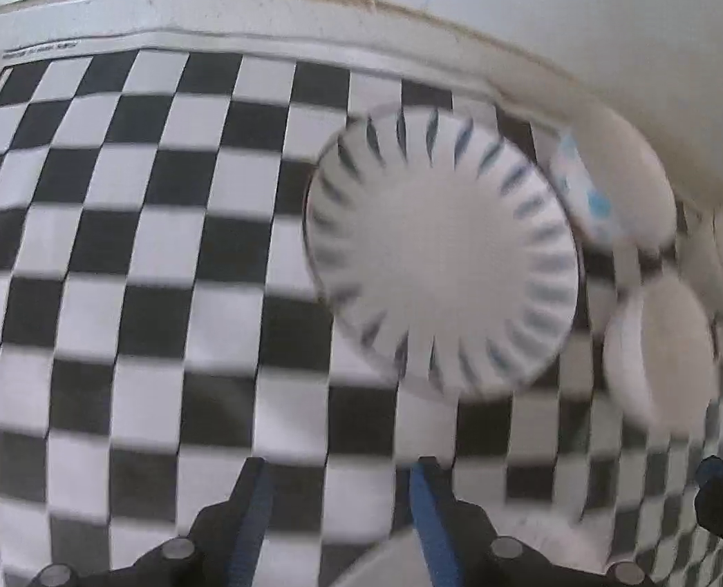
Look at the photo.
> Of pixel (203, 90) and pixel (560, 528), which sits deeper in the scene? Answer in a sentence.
Pixel (203, 90) is more distant.
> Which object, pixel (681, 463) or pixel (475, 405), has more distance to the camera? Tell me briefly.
pixel (681, 463)
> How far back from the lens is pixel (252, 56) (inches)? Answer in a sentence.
Pixel (252, 56) sits about 10.9 inches away.
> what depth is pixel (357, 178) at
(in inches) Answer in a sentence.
That's 10.6 inches.
